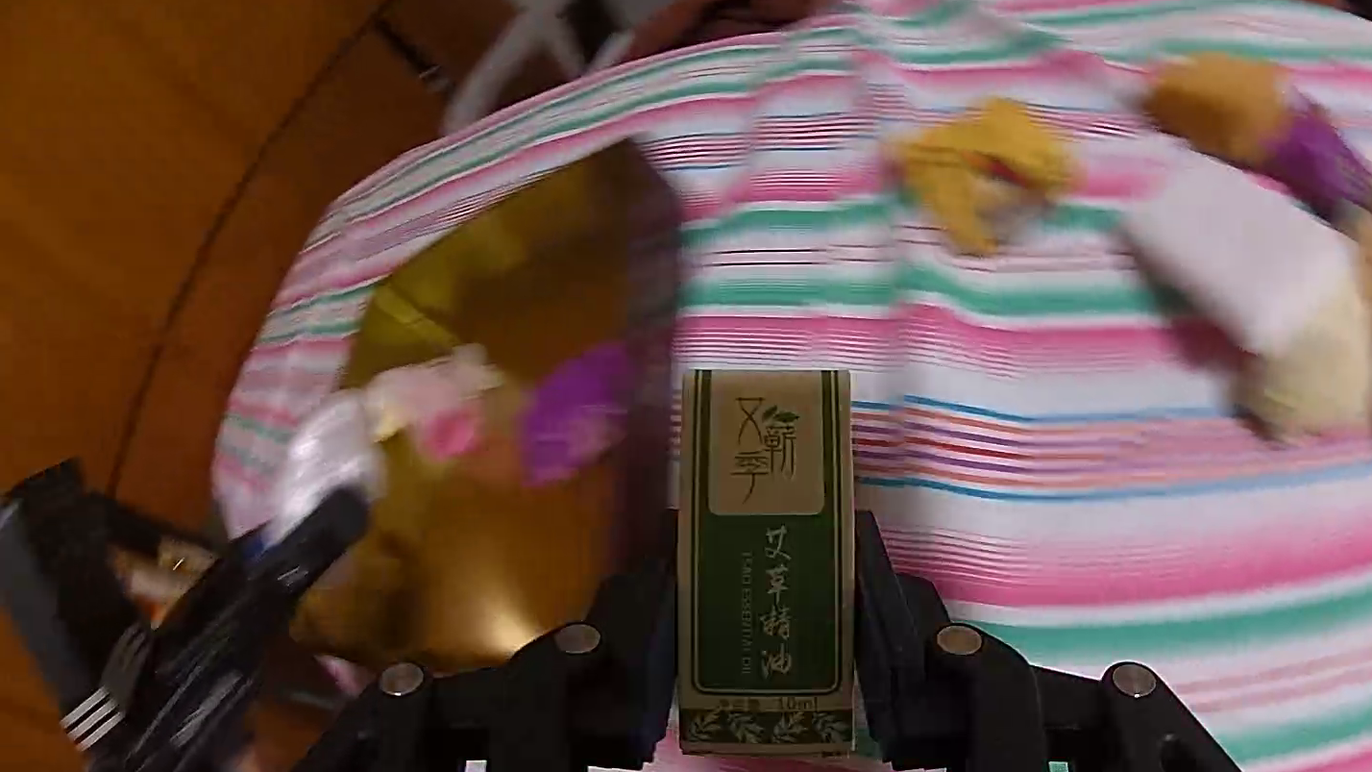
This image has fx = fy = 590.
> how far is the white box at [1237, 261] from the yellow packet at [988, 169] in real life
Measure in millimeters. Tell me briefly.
Straight line: 105 mm.
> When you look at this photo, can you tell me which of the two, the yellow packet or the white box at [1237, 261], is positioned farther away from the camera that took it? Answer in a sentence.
I'd go with the yellow packet.
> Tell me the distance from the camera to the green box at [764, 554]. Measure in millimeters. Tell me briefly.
Roughly 97 mm from the viewpoint.
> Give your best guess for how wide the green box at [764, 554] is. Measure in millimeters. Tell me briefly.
About 29 mm.
